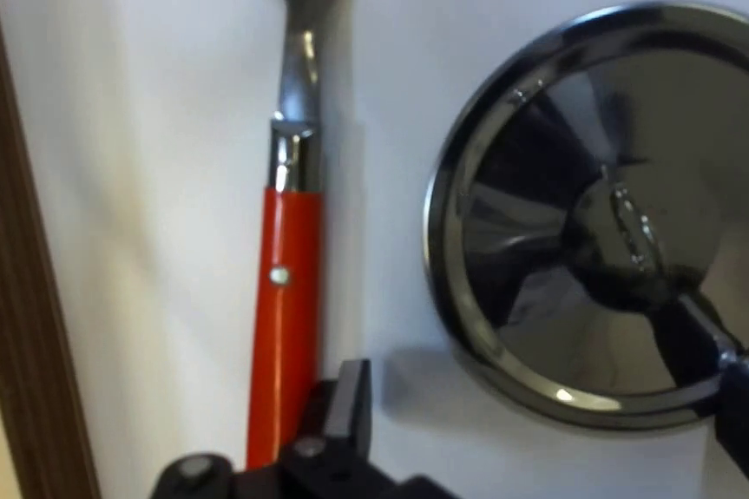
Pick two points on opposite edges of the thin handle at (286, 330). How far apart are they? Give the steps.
Actual span: about 1.5 cm
Opposite edges: (255, 328), (316, 332)
Apparent span = sqrt((316 - 255)^2 + (332 - 328)^2) = 61 px
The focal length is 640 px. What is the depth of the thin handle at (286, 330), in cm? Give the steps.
Depth = focal length * actual span / apparent span = 640 * 1.5 / 61 = 15.7 cm
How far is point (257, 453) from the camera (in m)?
0.160
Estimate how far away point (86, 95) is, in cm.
15.2
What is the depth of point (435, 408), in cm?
16.8
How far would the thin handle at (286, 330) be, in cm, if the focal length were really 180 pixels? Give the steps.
Depth = focal length * actual span / apparent span = 180 * 1.5 / 61 = 4.4 cm
